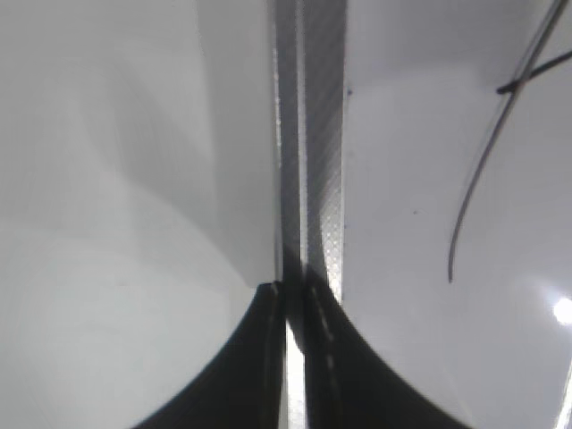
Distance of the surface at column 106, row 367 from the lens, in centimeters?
14.5 cm
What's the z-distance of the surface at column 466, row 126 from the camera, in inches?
4.3 in
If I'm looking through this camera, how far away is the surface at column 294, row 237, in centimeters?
11.2 cm
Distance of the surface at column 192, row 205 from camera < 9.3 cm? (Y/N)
N
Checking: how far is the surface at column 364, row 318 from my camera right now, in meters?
0.131 m
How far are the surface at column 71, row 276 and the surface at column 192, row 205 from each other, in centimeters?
4.4 cm
